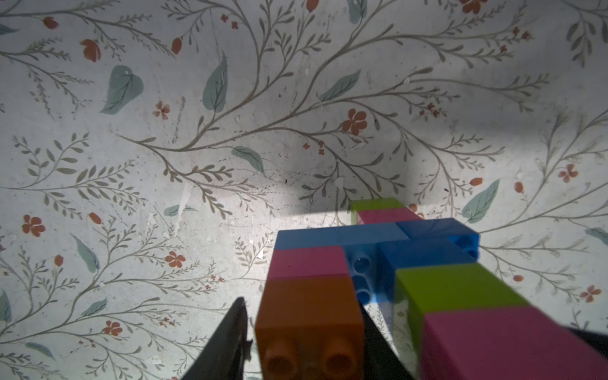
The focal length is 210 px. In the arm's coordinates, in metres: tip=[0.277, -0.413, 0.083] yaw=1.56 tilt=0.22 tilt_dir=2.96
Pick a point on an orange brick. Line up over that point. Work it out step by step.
Orange brick: at (309, 323)
Where the gripper would land: (300, 238)
Offset right in the picture ≈ 0.000 m
Offset up in the picture ≈ 0.024 m (as if seen from straight overhead; perspective puts the point's pixel below the landing spot)
Picture right, in the arm's axes = (cos(yaw), sin(yaw)) = (cos(1.56), sin(1.56)) = (0.011, 1.000)
Picture up, in the arm's axes = (-sin(yaw), cos(yaw)) = (-1.000, 0.011)
Move = offset right × picture right + offset up × picture up = 0.000 × (0.011, 1.000) + 0.024 × (-1.000, 0.011) = (-0.024, 0.000) m
Target = tip + move = (0.277, -0.413) + (-0.024, 0.000) = (0.253, -0.413) m
Length of the move = √((-0.024)² + 0.000²) = 0.024 m
Already lined up (within 0.02 m)? 0.024 ≥ 0.02, so no
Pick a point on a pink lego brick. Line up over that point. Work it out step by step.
Pink lego brick: at (321, 262)
Where the gripper would land: (300, 238)
Offset right in the picture ≈ 0.007 m
Offset up in the picture ≈ 0.026 m (as if seen from straight overhead; perspective puts the point's pixel below the landing spot)
Picture right, in the arm's axes = (cos(yaw), sin(yaw)) = (cos(1.56), sin(1.56)) = (0.011, 1.000)
Picture up, in the arm's axes = (-sin(yaw), cos(yaw)) = (-1.000, 0.011)
Move = offset right × picture right + offset up × picture up = 0.007 × (0.011, 1.000) + 0.026 × (-1.000, 0.011) = (-0.026, 0.007) m
Target = tip + move = (0.277, -0.413) + (-0.026, 0.007) = (0.251, -0.406) m
Length of the move = √((-0.026)² + 0.007²) = 0.027 m
Already lined up (within 0.02 m)? 0.027 ≥ 0.02, so no
